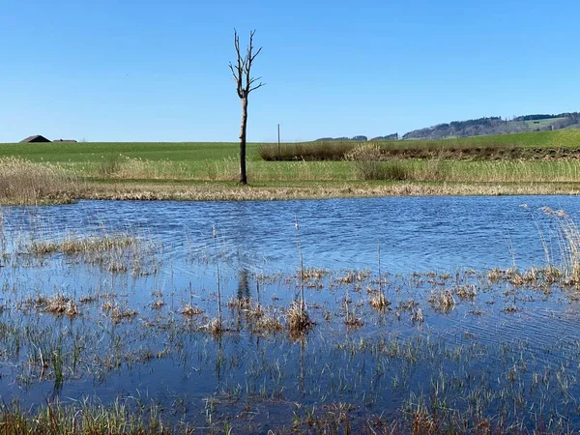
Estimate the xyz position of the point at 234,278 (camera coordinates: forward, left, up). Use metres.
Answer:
(12.63, 1.07, -1.18)

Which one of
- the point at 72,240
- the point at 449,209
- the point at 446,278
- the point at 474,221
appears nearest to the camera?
the point at 446,278

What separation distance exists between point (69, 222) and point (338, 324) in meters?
13.9

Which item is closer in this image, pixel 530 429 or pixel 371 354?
pixel 530 429

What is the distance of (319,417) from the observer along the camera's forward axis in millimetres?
6133

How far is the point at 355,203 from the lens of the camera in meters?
27.4

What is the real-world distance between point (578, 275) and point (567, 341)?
3.97 meters

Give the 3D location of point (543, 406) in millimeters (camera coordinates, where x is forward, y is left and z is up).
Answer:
(6355, -2451, -1826)

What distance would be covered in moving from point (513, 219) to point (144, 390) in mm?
16921

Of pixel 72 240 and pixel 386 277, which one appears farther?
pixel 72 240

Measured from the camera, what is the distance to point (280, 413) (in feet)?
20.5

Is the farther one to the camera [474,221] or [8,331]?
[474,221]

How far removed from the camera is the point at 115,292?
11.3 m

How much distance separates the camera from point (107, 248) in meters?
15.5

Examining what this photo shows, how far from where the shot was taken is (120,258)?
46.4 ft

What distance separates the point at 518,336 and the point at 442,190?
79.1ft

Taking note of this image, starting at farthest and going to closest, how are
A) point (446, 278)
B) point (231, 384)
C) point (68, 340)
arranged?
point (446, 278) → point (68, 340) → point (231, 384)

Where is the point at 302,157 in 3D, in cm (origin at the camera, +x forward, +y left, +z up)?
(6300, -116, 579)

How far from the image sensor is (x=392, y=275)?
12.8 m

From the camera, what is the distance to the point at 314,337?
8.68m

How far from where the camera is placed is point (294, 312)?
9.02 metres

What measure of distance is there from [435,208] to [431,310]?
16.0 meters

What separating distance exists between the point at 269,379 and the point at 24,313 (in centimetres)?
450
